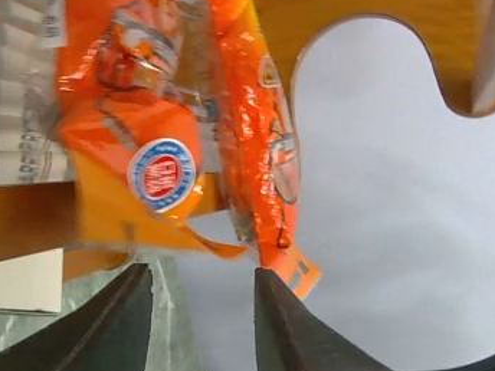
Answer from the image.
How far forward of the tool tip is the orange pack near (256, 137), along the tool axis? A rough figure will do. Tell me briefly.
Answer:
About 0.12 m.
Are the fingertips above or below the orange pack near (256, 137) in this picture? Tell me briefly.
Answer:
In the picture, the fingertips are below the orange pack near (256, 137).
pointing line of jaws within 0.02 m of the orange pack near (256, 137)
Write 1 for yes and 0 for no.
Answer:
0
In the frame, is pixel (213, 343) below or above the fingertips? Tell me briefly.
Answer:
In the frame, pixel (213, 343) is below the fingertips.
